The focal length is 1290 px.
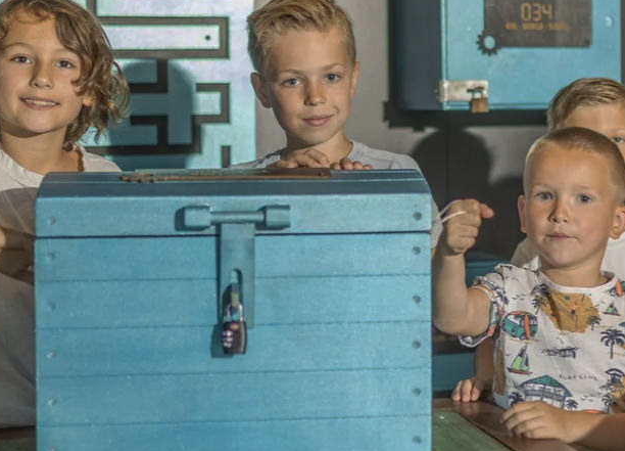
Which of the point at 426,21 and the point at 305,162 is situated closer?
the point at 305,162

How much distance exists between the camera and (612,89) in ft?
9.99

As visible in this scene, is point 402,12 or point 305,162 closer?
point 305,162

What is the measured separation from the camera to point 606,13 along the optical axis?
367 cm

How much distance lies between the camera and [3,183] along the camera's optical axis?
7.99 ft

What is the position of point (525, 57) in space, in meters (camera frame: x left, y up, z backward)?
(-0.60, 0.47, -3.62)

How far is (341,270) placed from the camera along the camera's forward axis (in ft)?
5.75

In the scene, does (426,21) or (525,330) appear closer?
(525,330)

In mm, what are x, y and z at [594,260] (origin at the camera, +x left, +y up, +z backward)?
(-492, -61, -2224)

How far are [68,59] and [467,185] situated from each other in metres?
1.74

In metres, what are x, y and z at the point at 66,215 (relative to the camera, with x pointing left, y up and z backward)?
(0.32, 0.01, -1.71)

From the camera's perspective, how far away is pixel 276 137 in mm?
3779

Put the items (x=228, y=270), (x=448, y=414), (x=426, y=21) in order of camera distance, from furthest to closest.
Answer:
(x=426, y=21)
(x=448, y=414)
(x=228, y=270)

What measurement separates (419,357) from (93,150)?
2.02m

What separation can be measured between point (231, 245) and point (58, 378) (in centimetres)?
29

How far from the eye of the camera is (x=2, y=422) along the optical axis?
2238 mm

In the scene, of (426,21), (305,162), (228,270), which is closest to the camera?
(228,270)

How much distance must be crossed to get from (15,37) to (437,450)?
1139 millimetres

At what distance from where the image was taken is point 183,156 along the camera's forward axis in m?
3.71

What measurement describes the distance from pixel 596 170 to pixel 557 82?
60.3 inches

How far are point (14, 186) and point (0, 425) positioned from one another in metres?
0.50

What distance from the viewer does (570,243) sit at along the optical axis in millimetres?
2161

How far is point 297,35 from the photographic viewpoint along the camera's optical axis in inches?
99.7
